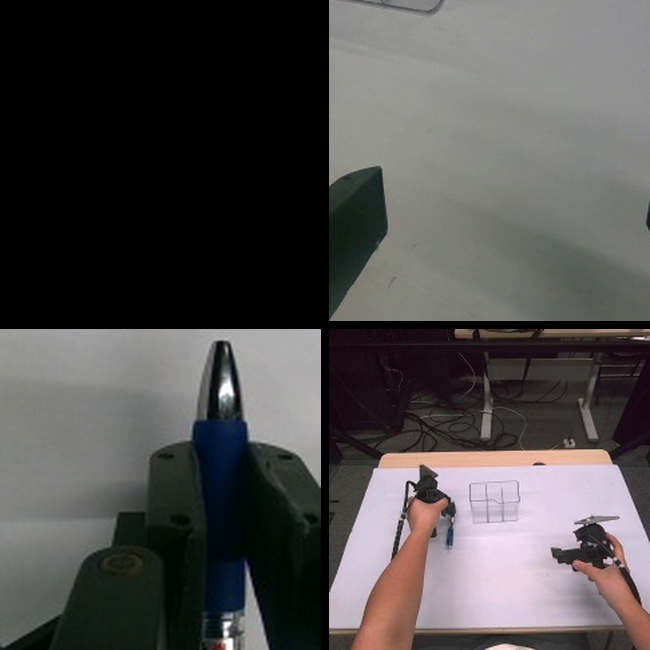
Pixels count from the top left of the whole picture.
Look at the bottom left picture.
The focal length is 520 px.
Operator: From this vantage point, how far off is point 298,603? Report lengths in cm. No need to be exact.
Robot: 8
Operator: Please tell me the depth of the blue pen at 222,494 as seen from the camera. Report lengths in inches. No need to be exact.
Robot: 4
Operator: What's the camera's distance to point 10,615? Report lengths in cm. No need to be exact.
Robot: 11
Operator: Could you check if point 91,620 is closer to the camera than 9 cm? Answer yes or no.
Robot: yes
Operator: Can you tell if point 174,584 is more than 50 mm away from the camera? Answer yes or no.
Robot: yes
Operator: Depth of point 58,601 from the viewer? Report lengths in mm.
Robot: 115
